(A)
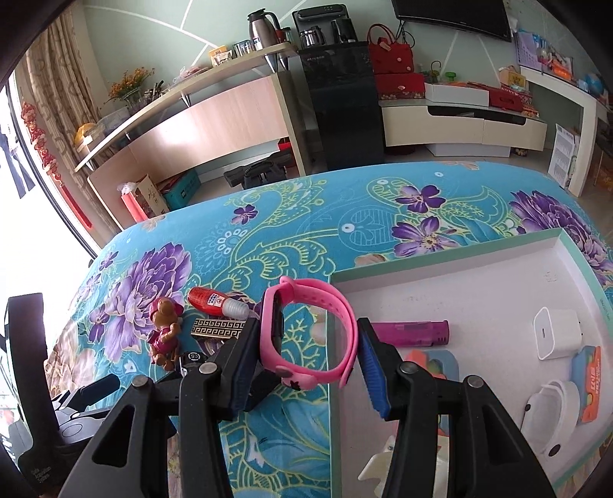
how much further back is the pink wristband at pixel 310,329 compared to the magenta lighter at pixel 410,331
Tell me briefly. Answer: The pink wristband at pixel 310,329 is farther by 3.9 centimetres.
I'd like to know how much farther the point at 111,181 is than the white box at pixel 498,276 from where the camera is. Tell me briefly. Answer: Around 88.2 centimetres, I think.
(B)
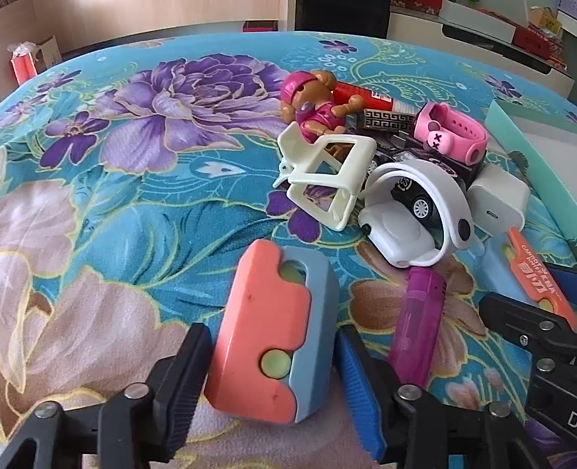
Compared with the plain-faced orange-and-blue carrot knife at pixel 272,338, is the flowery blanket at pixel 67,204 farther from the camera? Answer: yep
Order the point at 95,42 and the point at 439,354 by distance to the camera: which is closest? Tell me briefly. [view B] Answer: Going with the point at 439,354.
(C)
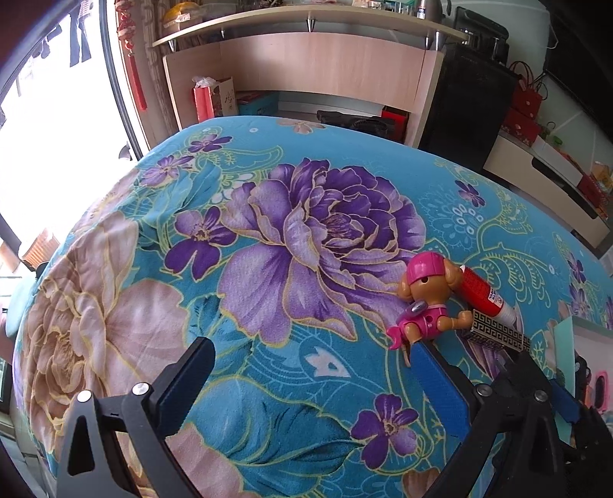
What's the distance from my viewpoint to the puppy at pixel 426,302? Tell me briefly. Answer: It's roughly 13.6 centimetres from the lens.
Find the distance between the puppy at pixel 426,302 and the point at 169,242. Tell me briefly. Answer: It comes to 21.0 centimetres.
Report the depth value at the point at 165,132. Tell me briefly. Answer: Somewhere near 102.1 centimetres.
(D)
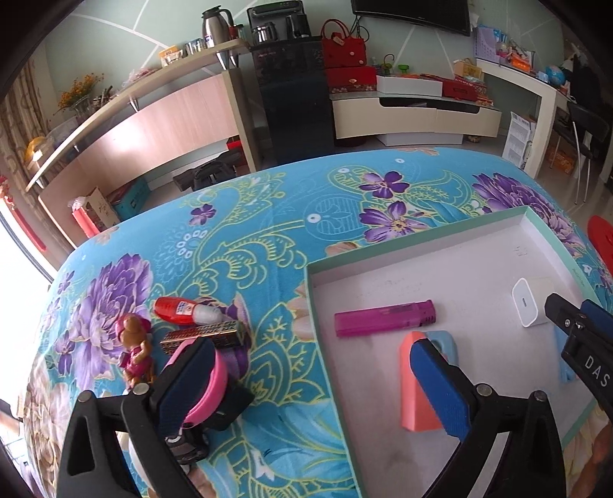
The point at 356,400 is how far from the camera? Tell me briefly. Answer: Roughly 14.4 centimetres.
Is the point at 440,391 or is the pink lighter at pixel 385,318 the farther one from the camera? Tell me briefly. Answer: The pink lighter at pixel 385,318, I'd say.
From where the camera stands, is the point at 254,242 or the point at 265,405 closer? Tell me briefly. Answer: Should be the point at 265,405.
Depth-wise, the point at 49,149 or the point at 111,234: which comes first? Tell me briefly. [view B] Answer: The point at 111,234.
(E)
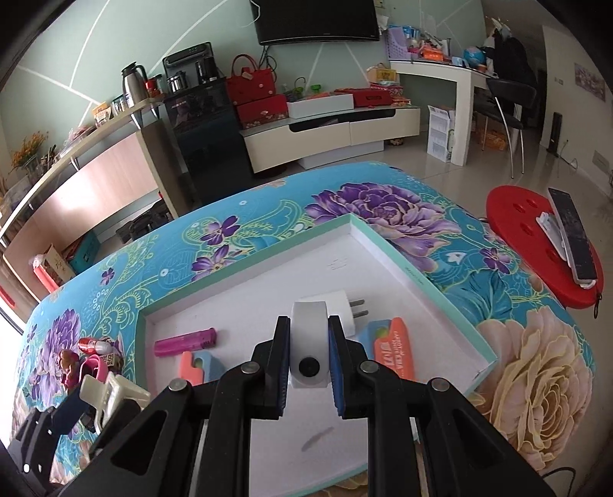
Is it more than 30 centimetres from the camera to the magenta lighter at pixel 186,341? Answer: nope
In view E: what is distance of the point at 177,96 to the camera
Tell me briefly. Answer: The depth is 77.8 centimetres.
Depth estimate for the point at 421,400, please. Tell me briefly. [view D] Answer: Roughly 11.8 centimetres from the viewpoint.
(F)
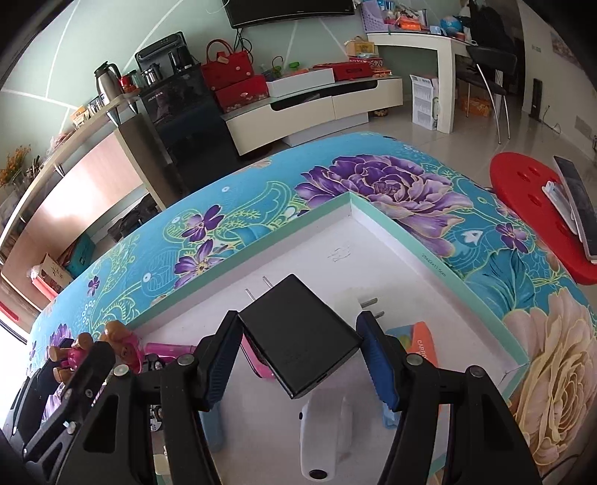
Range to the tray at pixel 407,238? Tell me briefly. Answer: Its depth is about 17.9 centimetres.
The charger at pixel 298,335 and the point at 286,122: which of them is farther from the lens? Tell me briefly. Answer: It would be the point at 286,122.
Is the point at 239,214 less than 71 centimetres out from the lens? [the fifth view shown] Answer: yep
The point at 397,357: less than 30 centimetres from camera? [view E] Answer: yep
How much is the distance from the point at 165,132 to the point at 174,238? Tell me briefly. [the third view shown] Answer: It's about 136.5 centimetres.
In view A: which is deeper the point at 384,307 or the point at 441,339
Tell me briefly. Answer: the point at 384,307
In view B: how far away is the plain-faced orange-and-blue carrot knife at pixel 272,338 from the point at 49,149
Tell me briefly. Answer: It's about 23.8 centimetres.
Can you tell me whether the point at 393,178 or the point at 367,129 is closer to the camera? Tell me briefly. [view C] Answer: It's the point at 393,178.
